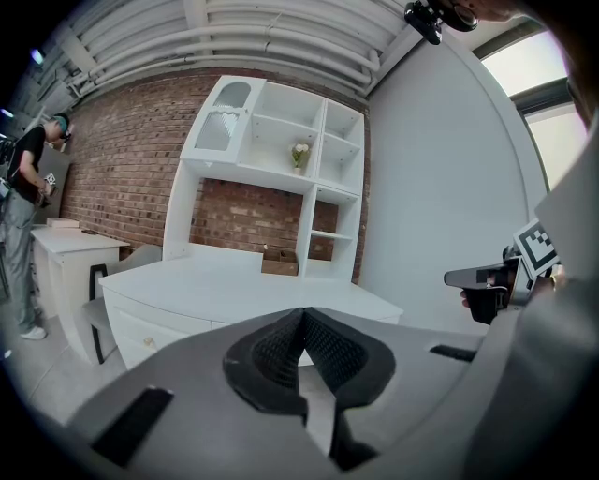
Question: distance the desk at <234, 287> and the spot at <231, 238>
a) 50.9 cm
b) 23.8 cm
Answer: a)

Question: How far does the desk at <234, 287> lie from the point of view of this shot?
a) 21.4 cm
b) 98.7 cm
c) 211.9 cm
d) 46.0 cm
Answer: d)

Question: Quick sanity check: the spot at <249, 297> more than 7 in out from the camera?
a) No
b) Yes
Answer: b)

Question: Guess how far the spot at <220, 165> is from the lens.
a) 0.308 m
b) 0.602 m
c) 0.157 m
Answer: b)

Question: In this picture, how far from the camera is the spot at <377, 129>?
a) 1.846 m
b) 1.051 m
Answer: b)

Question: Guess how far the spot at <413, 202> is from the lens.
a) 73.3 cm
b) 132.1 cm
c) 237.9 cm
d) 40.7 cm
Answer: a)

